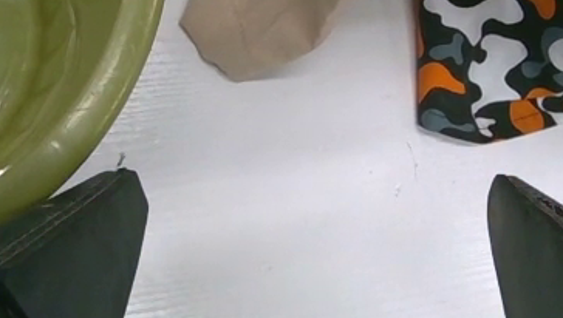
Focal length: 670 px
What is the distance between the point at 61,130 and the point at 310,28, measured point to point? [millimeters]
Around 157mm
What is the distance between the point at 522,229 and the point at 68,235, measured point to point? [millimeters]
Around 78mm
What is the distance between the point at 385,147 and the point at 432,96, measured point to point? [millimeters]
Around 36mm
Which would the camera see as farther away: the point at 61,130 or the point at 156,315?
The point at 156,315
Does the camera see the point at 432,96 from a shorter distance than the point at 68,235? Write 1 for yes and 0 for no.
0
